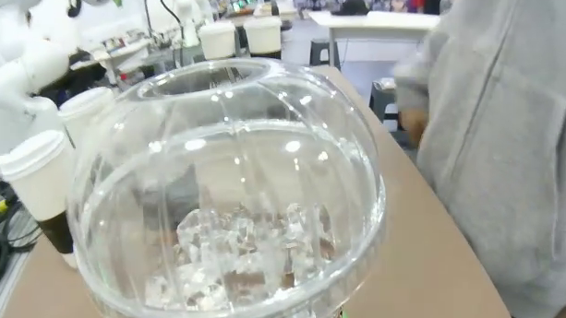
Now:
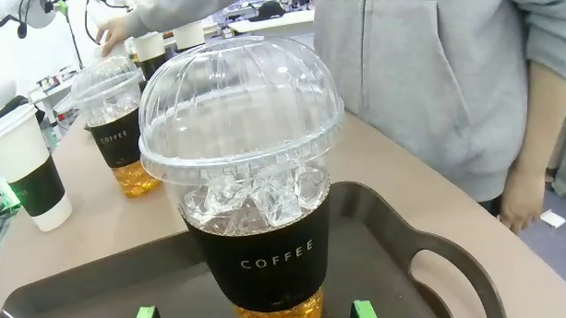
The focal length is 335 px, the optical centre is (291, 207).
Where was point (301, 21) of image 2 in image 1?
[383, 26]
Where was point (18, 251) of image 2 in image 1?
[42, 282]
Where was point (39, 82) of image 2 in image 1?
[103, 42]
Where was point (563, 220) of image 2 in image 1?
out of view
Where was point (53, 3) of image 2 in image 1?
out of view
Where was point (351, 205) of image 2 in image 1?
out of view
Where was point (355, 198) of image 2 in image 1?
out of view
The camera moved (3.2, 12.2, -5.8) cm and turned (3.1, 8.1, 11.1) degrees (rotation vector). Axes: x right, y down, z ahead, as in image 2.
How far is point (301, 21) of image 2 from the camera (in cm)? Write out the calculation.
In image 1: (383, 26)
Lens distortion: too large to triangulate
Depth ≈ 181.4 cm
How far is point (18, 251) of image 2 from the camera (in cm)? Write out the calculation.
In image 1: (42, 282)
Lens distortion: too large to triangulate
Depth ≈ 34.9 cm
